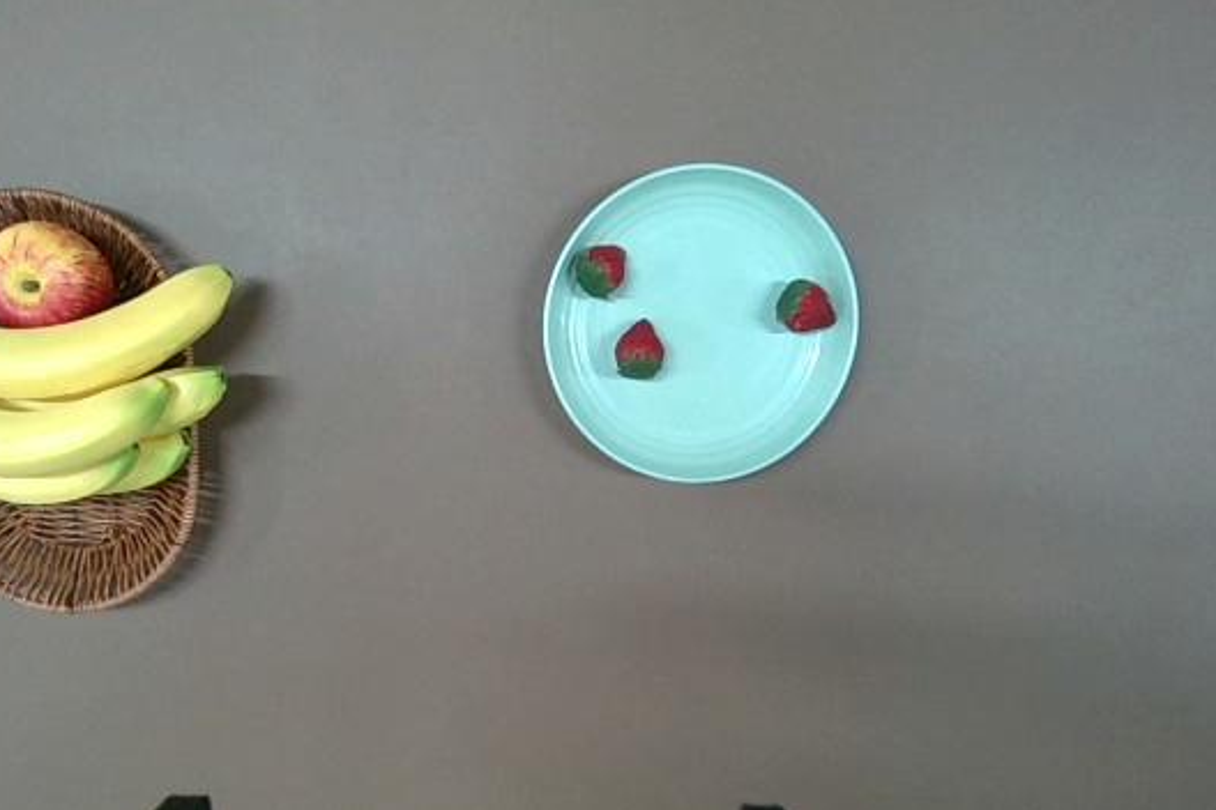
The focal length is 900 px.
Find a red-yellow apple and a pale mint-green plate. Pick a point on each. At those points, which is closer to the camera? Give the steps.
Red-yellow apple: at (44, 272), depth ~ 53.2 cm
Pale mint-green plate: at (710, 415), depth ~ 59.3 cm
Depths: 53.2 < 59.3
Closer: red-yellow apple
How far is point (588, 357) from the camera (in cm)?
58.7
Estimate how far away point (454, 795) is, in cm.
66.9
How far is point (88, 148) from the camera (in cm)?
58.1
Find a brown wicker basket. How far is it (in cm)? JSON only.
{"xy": [54, 555], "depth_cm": 62.9}
